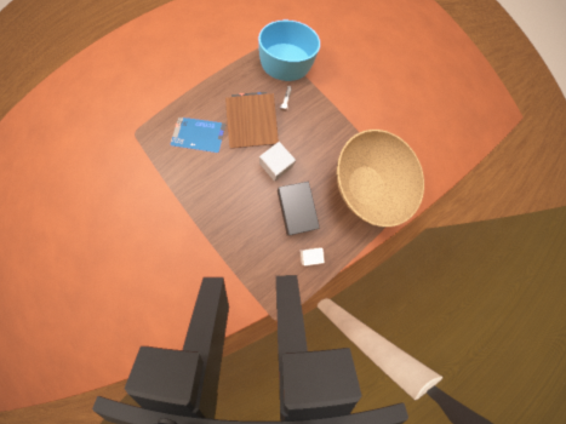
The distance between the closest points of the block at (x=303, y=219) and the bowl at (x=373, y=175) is 4 cm.
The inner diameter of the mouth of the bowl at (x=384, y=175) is 14 cm.
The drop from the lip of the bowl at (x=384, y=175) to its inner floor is 6 cm.
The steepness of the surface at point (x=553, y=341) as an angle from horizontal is 90 degrees.
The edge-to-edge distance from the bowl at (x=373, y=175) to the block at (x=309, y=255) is 7 cm.
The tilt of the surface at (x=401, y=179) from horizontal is 55 degrees.
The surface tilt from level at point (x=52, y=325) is 0 degrees.
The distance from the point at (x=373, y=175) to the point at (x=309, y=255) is 17 cm.
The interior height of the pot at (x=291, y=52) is 6 cm.
